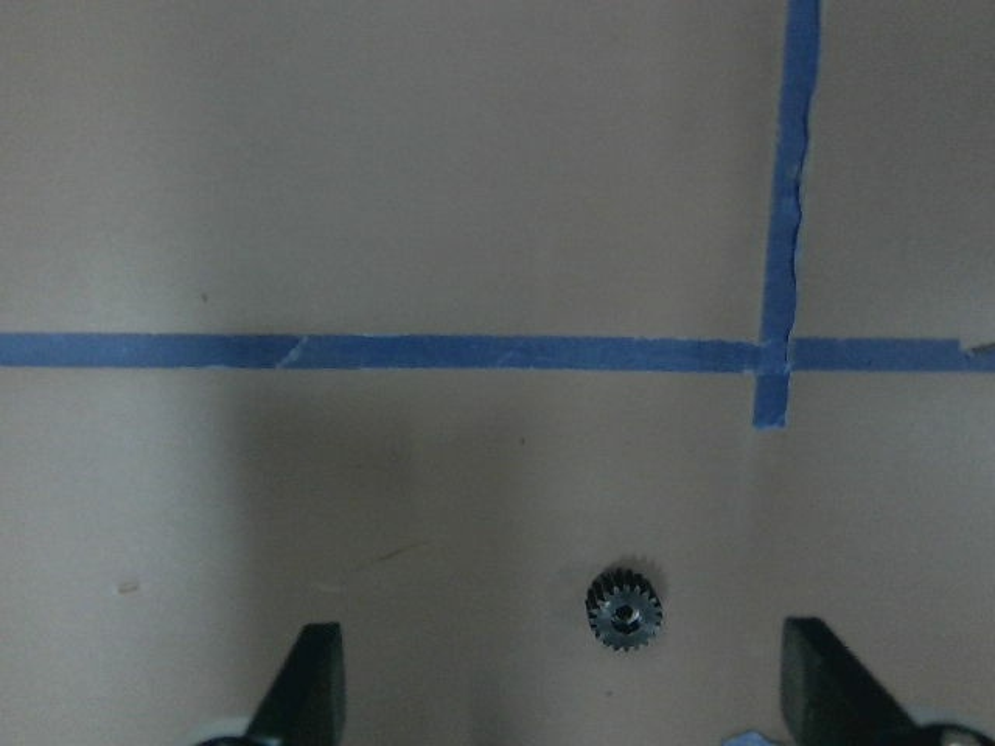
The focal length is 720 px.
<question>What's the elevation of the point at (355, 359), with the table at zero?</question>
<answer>Roughly 0.0 cm</answer>
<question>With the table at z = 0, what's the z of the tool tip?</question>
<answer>Roughly 5.9 cm</answer>
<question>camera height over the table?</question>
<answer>Roughly 20.7 cm</answer>
